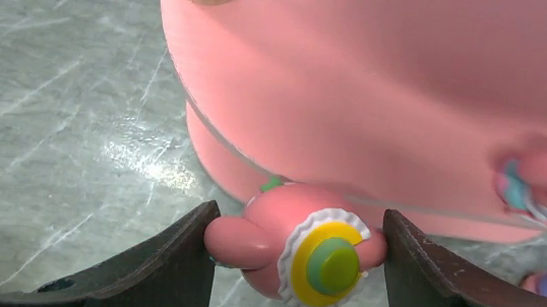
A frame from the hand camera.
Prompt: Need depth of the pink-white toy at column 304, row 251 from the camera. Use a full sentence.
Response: The range from the camera to the pink-white toy at column 304, row 251 is 12.6 cm.

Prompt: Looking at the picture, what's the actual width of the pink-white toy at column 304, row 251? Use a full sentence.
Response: Side to side, the width of the pink-white toy at column 304, row 251 is about 4.7 cm.

